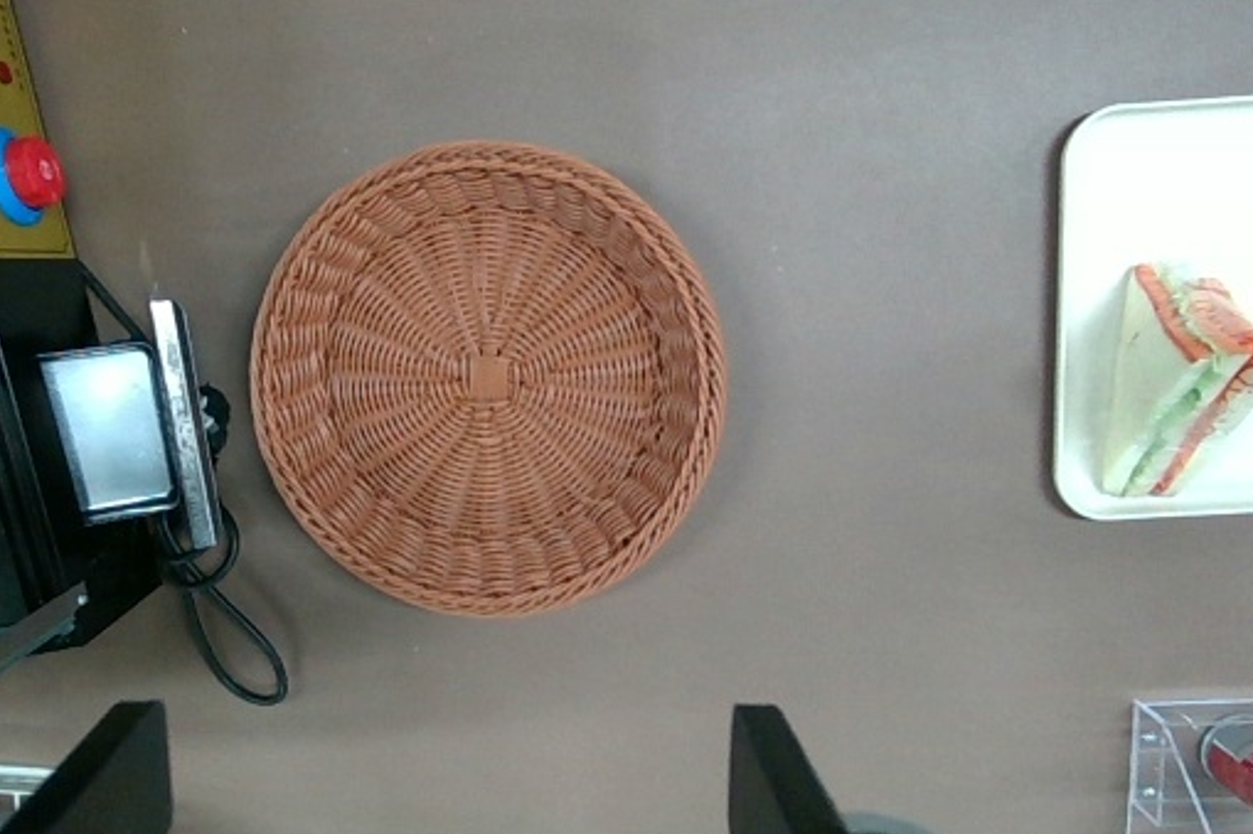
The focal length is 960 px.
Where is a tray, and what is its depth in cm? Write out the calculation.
Pixel: (1197, 183)
Edges: (1181, 102), (1181, 515)
Span in pixels = 515 - 102 = 413 px
Actual span ~ 26.5 cm
Depth = focal length * actual span / span in pixels = 960 * 26.5 / 413 = 61.6 cm
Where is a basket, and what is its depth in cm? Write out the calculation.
Pixel: (486, 367)
Edges: (252, 380), (724, 380)
Span in pixels = 724 - 252 = 472 px
Actual span ~ 28.9 cm
Depth = focal length * actual span / span in pixels = 960 * 28.9 / 472 = 58.8 cm
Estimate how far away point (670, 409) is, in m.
0.61
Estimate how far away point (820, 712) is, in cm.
66.5
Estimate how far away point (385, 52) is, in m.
0.61
